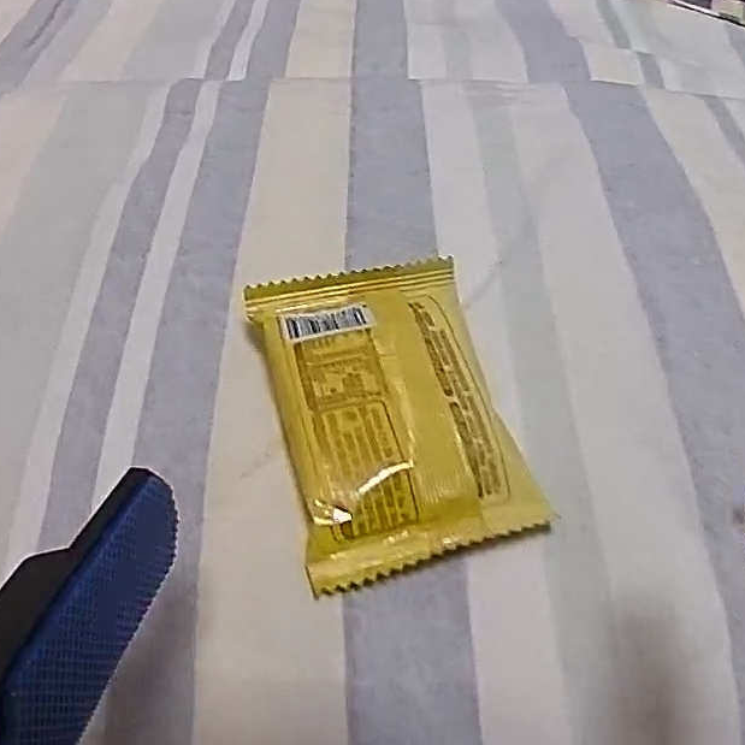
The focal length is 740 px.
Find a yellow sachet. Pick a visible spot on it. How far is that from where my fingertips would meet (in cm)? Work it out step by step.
Where the fingertips would meet: pixel (454, 465), depth ≈ 13.1 cm
Yellow sachet: pixel (406, 463), depth ≈ 15.8 cm
Ahead = object depth − fingertip depth = 15.8 − 13.1 = 2.7 cm
Right of the fingertips ≈ -1.1 cm
Down from the fingertips ≈ 0.7 cm
Distance = √(ahead² + right² + down²) = √(2.7² + (-1.1)² + 0.7²) = 3.0 cm
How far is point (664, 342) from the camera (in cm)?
20.4
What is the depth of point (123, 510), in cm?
9.7
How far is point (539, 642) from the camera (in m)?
0.14
